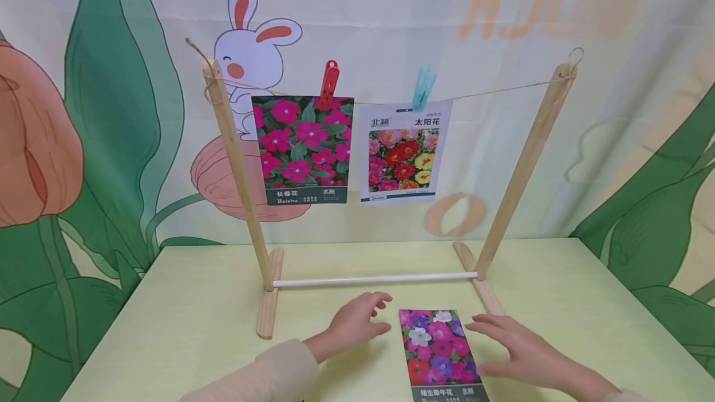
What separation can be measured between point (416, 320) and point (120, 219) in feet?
1.95

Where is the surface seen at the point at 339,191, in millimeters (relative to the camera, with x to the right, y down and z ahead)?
(-26, -15, 440)

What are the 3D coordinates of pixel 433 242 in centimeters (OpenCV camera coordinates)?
(18.6, 11.2, 74.9)

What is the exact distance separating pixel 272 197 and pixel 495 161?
1.451 ft

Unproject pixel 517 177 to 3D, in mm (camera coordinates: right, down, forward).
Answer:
(251, -41, 477)

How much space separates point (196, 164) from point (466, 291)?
57.9cm

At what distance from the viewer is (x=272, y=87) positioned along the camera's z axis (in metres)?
0.48

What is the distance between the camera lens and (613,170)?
620 millimetres

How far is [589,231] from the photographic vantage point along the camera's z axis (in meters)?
0.72

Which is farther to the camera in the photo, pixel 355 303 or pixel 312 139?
pixel 355 303

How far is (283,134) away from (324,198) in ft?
0.39

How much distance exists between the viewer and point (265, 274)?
0.55m

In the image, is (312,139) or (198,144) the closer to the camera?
(312,139)

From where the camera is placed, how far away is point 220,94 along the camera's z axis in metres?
0.33

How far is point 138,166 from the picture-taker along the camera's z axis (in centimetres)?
55.5

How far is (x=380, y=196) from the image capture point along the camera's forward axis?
17.79 inches

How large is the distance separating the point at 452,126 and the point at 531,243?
1.355 feet

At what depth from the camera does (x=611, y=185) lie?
0.64 m

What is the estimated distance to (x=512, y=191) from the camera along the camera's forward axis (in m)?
0.49

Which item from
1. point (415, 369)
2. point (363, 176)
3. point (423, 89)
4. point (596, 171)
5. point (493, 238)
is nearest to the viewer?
point (423, 89)

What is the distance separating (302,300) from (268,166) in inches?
13.05

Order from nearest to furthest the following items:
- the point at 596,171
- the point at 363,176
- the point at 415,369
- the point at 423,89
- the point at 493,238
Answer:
the point at 423,89 < the point at 363,176 < the point at 415,369 < the point at 493,238 < the point at 596,171
